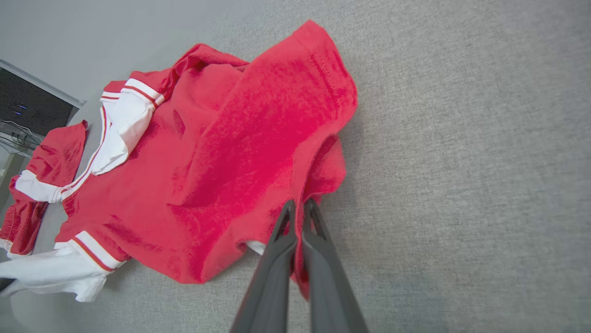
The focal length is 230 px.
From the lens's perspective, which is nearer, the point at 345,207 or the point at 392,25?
the point at 345,207

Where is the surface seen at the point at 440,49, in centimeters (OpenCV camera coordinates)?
(9.7, -9.1, 15.0)

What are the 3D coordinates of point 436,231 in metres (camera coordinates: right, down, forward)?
(0.075, 0.026, 0.122)

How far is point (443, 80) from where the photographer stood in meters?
0.143

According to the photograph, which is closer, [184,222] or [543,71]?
[543,71]

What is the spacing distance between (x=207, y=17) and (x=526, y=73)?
1.274 ft

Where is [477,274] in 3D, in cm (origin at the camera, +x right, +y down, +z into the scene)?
(8.9, 4.4, 10.9)

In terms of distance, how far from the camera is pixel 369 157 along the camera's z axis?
14.8cm

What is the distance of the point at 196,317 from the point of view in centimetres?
17.7

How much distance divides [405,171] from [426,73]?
7.0 cm

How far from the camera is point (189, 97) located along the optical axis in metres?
0.198

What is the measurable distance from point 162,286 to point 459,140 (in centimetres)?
25.0

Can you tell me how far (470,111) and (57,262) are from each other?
0.341 m

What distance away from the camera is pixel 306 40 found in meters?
0.144

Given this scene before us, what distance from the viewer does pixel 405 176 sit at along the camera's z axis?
13.6cm

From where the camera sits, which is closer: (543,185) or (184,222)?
(543,185)

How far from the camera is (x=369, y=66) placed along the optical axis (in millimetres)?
169

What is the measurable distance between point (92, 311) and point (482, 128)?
388 mm

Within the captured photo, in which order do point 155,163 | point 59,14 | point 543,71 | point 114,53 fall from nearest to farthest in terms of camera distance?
point 543,71
point 155,163
point 59,14
point 114,53

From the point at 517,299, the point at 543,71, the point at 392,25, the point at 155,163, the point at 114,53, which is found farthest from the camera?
the point at 114,53

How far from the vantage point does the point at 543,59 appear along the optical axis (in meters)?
0.123

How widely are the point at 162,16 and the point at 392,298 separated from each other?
0.893 meters

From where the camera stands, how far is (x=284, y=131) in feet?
0.507
